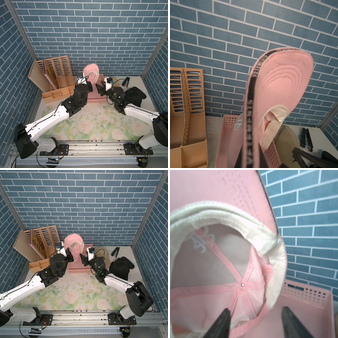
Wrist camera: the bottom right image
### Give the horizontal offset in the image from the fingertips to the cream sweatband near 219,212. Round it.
From here, 3 cm to the left.

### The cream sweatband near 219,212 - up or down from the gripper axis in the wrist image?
The gripper should go up.

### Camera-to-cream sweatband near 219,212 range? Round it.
The cream sweatband near 219,212 sits about 9 cm away.

